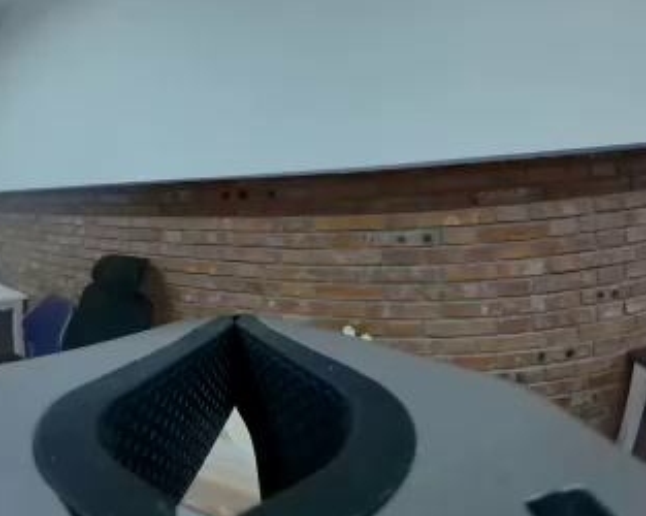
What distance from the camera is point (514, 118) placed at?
83.2 centimetres

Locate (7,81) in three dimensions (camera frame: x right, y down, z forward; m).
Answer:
(-2.225, -1.122, 1.247)

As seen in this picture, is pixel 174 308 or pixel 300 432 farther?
pixel 174 308

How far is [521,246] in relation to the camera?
100.0 centimetres

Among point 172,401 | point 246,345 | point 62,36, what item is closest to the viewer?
point 172,401

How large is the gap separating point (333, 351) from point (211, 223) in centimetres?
118.2

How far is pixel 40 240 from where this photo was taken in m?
1.41

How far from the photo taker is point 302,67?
917 mm

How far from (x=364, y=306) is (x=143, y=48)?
4.647 ft

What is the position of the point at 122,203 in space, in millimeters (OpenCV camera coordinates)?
(-932, -217, 1260)

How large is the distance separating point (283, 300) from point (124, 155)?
34.62 inches

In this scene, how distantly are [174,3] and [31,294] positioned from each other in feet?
6.23

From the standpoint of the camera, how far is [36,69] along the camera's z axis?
117.0 cm

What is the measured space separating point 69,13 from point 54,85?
0.54 metres

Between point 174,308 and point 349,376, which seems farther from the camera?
point 174,308

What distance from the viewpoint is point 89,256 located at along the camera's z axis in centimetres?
132.8

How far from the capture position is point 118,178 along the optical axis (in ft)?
3.59

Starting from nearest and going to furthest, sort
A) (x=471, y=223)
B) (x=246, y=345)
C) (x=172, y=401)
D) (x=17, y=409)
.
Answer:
1. (x=17, y=409)
2. (x=172, y=401)
3. (x=246, y=345)
4. (x=471, y=223)

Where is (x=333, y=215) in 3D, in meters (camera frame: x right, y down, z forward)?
(0.038, -0.143, 1.096)

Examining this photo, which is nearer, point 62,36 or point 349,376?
point 349,376

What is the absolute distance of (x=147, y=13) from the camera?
993mm

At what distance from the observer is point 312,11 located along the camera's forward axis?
0.89m

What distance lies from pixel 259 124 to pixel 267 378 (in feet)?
3.30
